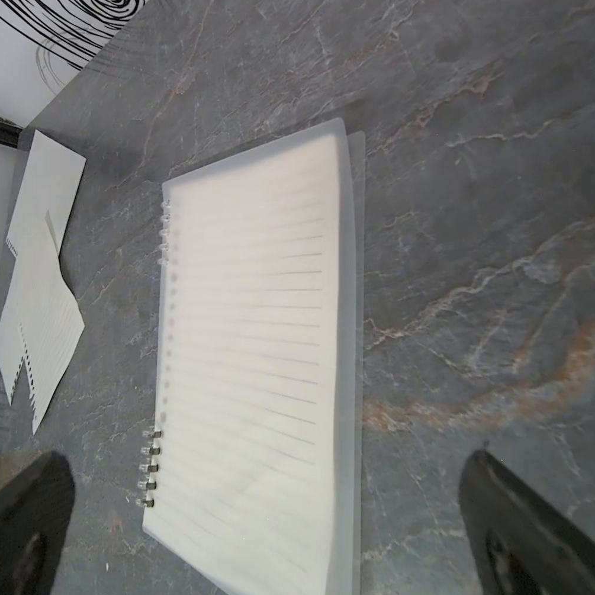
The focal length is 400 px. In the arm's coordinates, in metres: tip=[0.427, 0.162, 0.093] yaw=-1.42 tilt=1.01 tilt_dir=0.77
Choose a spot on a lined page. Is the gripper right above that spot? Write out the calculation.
Lined page: at (240, 514)
Where the gripper would land: (416, 436)
Error right in the image ≈ -0.100 m
Error up in the image ≈ -0.045 m
Image right, in the arm's axes = (cos(yaw), sin(yaw)) = (cos(-1.42), sin(-1.42)) = (0.150, -0.989)
Image up, in the arm's axes = (-sin(yaw), cos(yaw)) = (0.989, 0.150)
Move = error right × image right + error up × image up = -0.100 × (0.150, -0.989) + (-0.045) × (0.989, 0.150) = (-0.060, 0.092) m
New position = tip + move = (0.427, 0.162) + (-0.060, 0.092) = (0.367, 0.254) m
Distance to move = √((-0.060)² + 0.092²) = 0.110 m
Lined up (within 0.02 m)? 0.110 ≥ 0.02, so no
